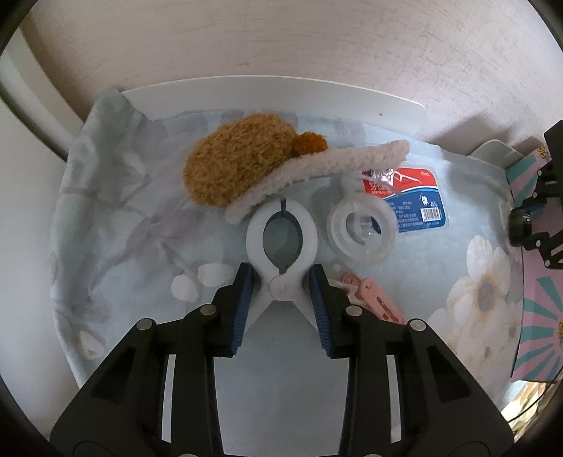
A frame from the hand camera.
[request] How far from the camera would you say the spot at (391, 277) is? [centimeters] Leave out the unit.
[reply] 15.2
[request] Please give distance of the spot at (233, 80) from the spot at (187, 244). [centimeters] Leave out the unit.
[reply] 14.9
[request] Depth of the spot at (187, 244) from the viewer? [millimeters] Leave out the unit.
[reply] 153
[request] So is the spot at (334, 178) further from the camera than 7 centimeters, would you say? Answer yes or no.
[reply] yes
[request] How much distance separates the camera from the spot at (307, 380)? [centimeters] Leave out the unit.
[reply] 12.9
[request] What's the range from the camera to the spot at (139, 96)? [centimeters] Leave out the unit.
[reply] 15.5
